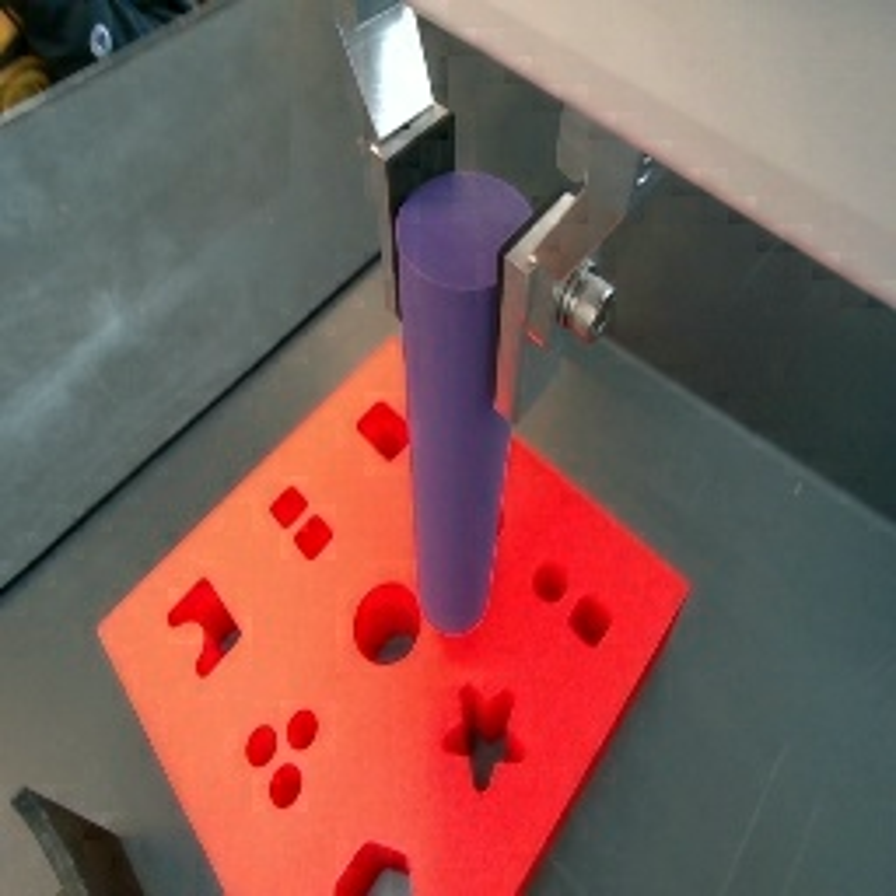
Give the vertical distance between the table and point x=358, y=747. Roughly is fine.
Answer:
48 mm
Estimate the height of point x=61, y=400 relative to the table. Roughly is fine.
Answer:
45 mm
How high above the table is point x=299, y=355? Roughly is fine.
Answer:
0 mm
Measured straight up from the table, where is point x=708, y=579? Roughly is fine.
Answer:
0 mm
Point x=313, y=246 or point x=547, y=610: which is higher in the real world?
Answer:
point x=547, y=610
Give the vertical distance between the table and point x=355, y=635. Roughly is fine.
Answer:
45 mm
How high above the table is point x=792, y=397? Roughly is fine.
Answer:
34 mm
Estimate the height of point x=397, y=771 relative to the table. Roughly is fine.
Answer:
48 mm
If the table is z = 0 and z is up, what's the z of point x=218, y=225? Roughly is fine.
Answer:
62 mm
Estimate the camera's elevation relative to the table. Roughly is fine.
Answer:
308 mm
